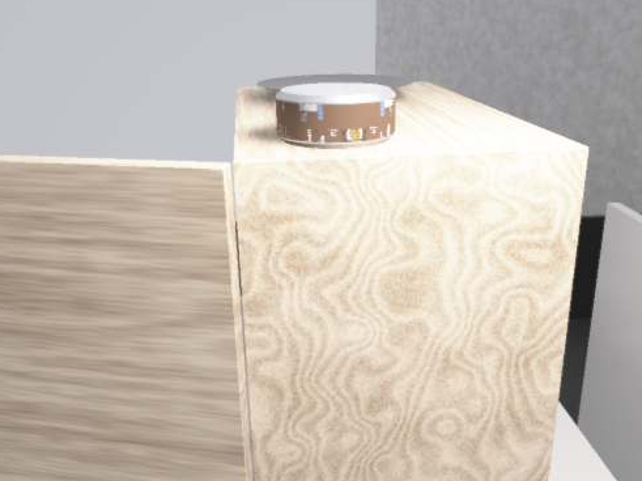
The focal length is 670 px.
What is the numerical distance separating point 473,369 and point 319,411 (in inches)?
4.55

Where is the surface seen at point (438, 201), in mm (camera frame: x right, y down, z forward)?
(77, -25, 433)

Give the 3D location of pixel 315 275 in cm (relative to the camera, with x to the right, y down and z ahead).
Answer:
(-0.3, 2.3, 44.0)

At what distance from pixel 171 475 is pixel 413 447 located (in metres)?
0.180

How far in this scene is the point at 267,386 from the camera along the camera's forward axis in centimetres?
46.3

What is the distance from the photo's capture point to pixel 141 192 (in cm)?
41.9

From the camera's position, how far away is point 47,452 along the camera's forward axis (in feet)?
1.675

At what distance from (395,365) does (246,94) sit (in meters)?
0.381

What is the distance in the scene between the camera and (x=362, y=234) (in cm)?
43.4

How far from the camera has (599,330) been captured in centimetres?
112.8

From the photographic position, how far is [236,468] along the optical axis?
47.6 centimetres

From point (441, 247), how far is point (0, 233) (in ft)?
0.970

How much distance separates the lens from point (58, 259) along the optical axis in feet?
1.473

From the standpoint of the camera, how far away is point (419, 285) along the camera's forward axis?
45.1 cm
